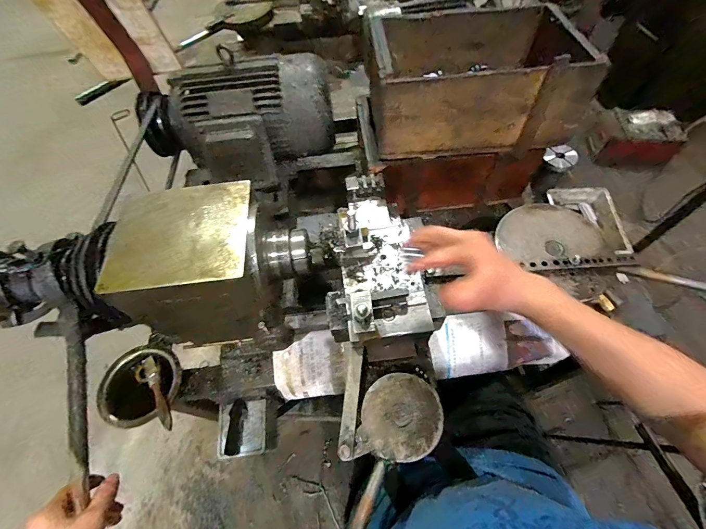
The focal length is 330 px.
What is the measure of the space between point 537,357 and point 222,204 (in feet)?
1.948

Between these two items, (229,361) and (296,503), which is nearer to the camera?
(229,361)

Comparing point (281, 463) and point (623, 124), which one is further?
point (623, 124)

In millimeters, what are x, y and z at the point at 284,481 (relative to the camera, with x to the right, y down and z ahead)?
(-239, 758, 1150)

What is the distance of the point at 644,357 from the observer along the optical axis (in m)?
0.315

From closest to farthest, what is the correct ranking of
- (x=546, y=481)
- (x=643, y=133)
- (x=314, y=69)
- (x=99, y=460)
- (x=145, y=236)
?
(x=145, y=236) < (x=546, y=481) < (x=314, y=69) < (x=99, y=460) < (x=643, y=133)

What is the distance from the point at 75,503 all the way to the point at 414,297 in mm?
449

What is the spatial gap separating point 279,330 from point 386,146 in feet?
1.241

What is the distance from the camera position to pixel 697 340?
51.39 inches

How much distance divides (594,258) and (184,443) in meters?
1.444

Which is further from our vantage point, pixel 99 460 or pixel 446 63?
pixel 99 460

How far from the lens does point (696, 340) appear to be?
4.288 feet

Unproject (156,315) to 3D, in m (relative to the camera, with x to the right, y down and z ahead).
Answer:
(-0.273, 0.071, 0.460)

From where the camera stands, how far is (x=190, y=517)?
1111 mm

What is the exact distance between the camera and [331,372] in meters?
0.606

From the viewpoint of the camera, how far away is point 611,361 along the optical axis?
1.052 feet

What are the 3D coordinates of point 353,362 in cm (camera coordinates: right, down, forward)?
(0.0, 13.1, 43.9)

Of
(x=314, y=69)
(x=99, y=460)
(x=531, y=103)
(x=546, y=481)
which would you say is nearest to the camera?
(x=546, y=481)

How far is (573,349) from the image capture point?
1.092ft

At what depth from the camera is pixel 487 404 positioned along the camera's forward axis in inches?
23.29

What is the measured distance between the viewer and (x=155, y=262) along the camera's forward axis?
0.392 m

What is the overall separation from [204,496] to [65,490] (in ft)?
3.173

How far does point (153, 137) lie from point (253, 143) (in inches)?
9.58
